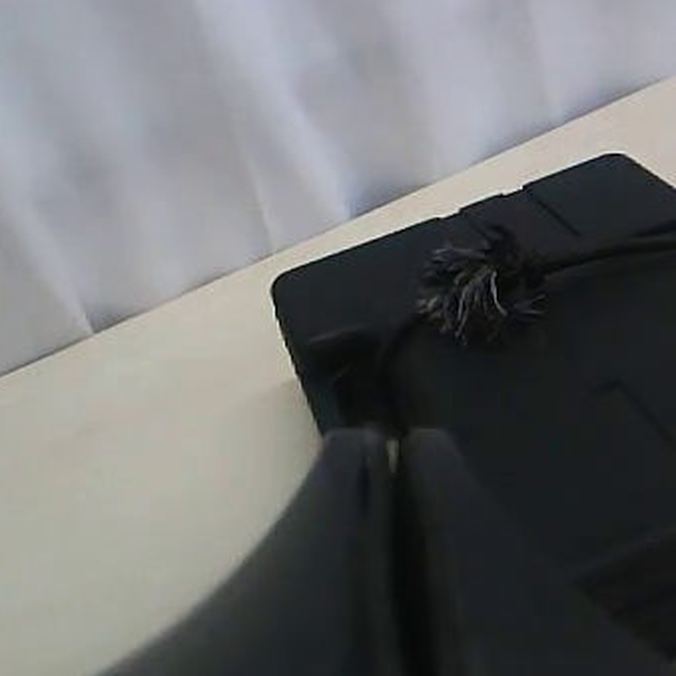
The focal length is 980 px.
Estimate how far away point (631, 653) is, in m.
0.070
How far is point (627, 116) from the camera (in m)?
0.766
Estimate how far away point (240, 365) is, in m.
0.596
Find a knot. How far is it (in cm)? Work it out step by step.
Pixel: (481, 290)
Endpoints: (420, 313), (541, 267)
Span in pixels = √((541 - 420)² + (313 - 267)²) = 129 px
Physical span ≈ 5.9 cm
Distance from the camera = focal length · physical span / span in pixels = 980 · 5.9 / 129 = 44.8 cm
